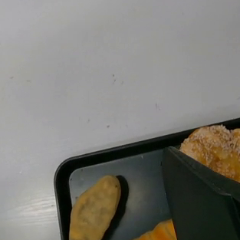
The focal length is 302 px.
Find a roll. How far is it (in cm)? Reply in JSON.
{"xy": [94, 215], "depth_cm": 43.7}
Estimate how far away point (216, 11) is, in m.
0.491
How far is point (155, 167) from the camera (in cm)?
46.2
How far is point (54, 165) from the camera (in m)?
0.520
